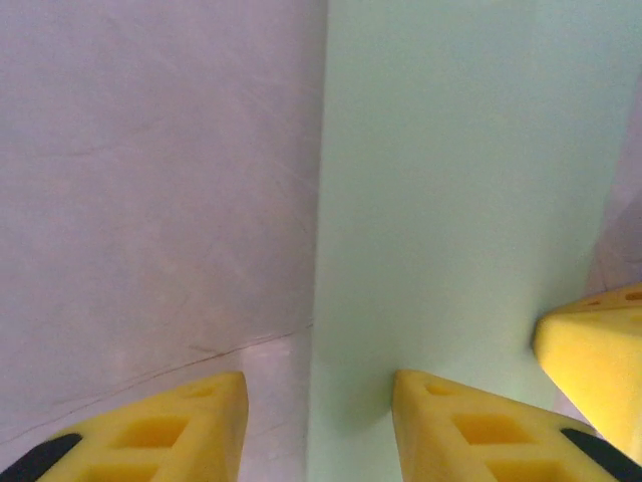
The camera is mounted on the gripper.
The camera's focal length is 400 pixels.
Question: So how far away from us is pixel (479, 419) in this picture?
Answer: 7.1 cm

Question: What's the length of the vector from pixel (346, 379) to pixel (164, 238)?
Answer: 6.2 cm

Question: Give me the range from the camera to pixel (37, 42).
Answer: 7.0 cm

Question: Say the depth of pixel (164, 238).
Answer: 8.6 cm

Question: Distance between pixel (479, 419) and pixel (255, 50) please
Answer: 8.3 cm

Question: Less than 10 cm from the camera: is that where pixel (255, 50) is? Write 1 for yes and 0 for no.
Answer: 1

